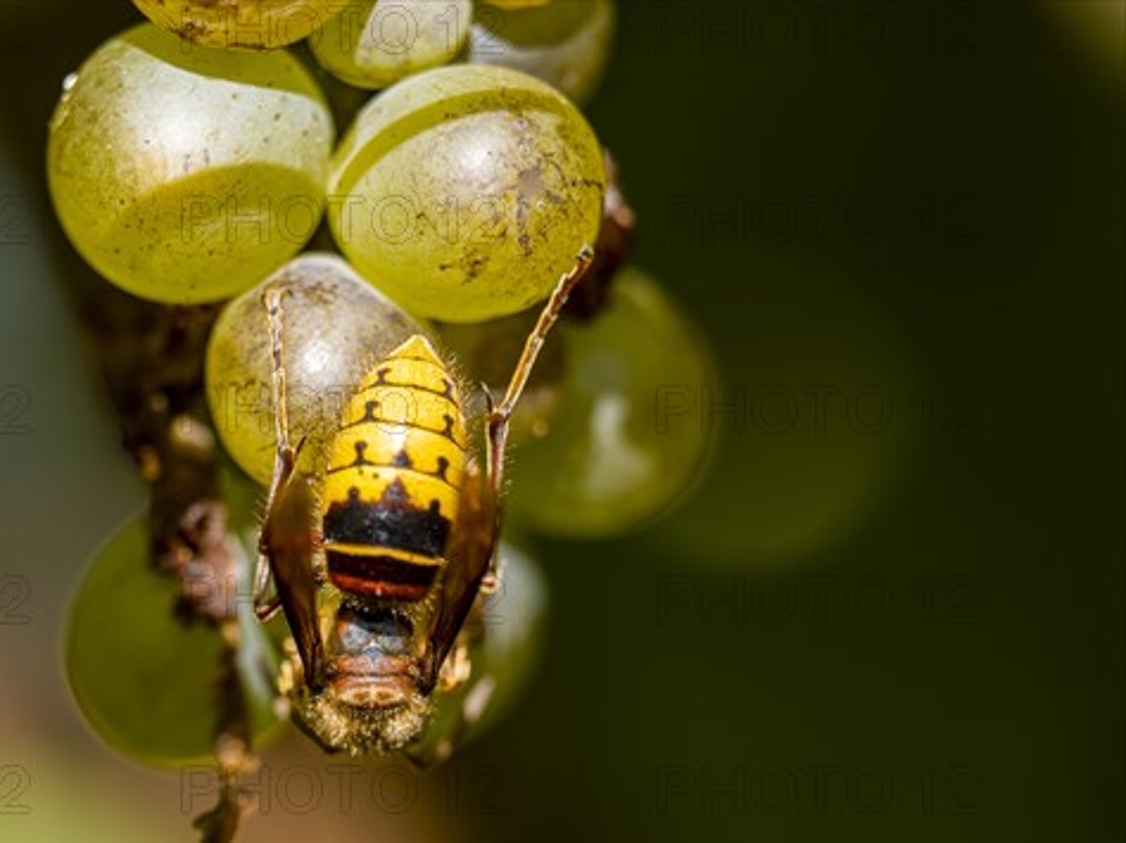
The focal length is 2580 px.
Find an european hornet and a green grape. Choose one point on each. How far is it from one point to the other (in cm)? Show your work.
European hornet: pixel (386, 540), depth ~ 14.6 cm
Green grape: pixel (188, 165), depth ~ 13.4 cm
Gap across the image ~ 2.2 cm
Depth gap = 14.6 - 13.4 = 1.2 cm
Straight-line distance = sqrt(gap across the image**2 + depth gap**2) = sqrt(2.2**2 + 1.2**2) = 2.5 cm
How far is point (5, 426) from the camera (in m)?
0.18
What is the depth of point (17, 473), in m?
0.19
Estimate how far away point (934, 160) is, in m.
0.19
